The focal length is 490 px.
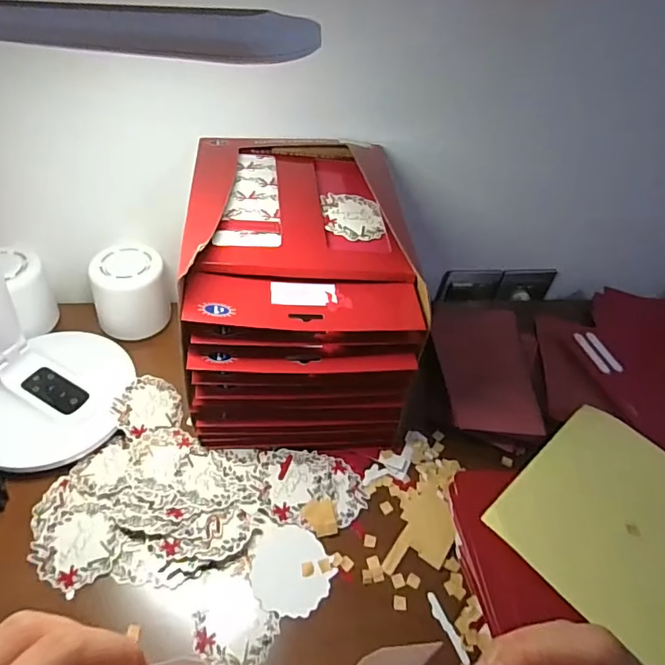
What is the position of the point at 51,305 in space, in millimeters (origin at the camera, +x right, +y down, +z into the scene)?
(-341, -33, 572)

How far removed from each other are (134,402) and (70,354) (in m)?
0.096

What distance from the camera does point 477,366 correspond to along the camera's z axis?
0.656 m

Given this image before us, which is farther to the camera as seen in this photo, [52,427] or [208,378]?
[52,427]

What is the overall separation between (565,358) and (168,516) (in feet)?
1.709

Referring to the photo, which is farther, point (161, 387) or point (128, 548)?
point (161, 387)

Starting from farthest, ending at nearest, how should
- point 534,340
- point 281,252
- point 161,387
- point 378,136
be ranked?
point 378,136 > point 534,340 > point 161,387 > point 281,252

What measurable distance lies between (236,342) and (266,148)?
0.235 meters

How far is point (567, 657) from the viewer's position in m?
0.192

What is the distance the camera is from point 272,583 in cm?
43.3

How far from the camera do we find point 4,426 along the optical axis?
46.8 centimetres

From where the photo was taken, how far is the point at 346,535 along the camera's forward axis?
1.544 ft

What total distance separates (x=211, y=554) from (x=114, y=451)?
147 millimetres

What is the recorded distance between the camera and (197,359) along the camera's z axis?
1.304 feet

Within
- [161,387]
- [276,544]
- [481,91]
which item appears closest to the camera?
[276,544]

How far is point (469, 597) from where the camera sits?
0.450 metres

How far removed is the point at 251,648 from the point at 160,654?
70mm

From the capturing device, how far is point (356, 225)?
1.460ft

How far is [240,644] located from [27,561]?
0.190 m

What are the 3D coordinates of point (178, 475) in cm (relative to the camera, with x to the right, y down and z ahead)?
(-14.5, 13.2, 46.2)

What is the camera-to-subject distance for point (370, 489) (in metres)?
0.506

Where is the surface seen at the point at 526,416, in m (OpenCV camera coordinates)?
(0.214, 0.091, 0.574)

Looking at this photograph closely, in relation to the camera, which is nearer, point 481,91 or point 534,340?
point 534,340
